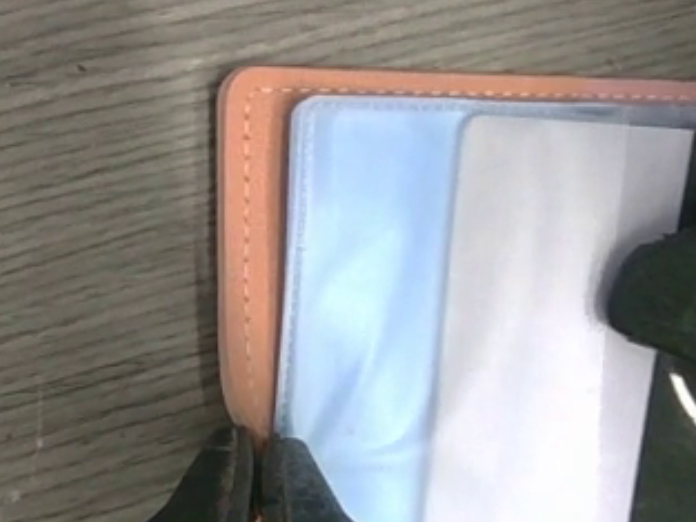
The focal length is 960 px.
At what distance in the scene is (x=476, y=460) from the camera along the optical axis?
160 mm

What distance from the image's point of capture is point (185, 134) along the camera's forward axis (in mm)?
141

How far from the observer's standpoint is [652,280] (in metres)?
0.153

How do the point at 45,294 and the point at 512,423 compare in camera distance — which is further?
the point at 512,423

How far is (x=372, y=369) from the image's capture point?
0.502ft

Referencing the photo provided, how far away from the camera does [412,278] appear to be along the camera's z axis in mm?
152

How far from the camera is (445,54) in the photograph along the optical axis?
0.153 metres

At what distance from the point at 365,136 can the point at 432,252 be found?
0.021m

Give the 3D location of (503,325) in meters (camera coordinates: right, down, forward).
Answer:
(0.025, 0.011, 0.157)

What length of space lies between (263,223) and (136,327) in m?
0.025

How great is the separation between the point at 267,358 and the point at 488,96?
53mm

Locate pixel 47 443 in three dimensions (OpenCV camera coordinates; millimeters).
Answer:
(-46, 28, 142)

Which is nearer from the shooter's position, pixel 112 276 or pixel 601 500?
pixel 112 276

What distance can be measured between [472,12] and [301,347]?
0.190ft

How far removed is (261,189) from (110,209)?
0.023 m

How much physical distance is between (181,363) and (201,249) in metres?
0.018

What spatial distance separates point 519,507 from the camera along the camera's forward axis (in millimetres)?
163

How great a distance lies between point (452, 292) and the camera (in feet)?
0.506

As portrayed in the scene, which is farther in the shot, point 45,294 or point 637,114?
point 637,114

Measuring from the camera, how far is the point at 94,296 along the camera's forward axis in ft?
0.463

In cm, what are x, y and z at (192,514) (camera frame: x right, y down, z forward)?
(-1.7, 2.8, 10.3)
